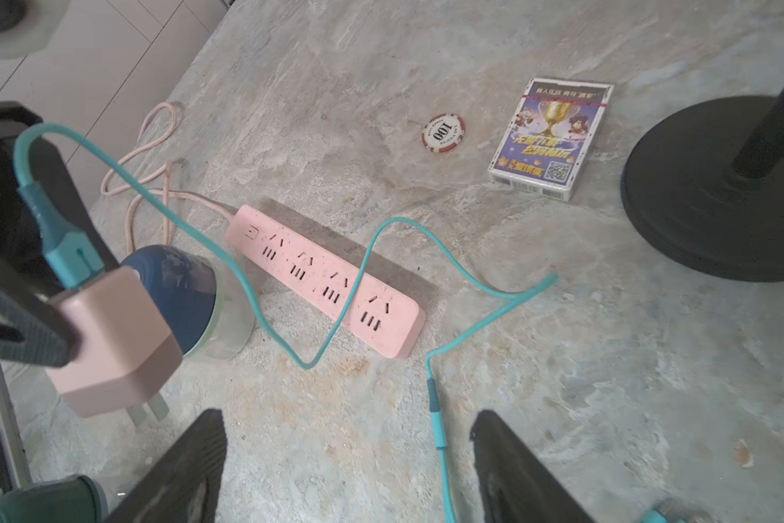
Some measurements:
how much do we shift the wrist sideways to center the fingers on the pink power strip
In cm, please. Digits only. Use signs: + is right.
+2.8
How far is the pink power strip beyond where the jaws currently end, along the gripper axis (cm)? Digits only.
15.4
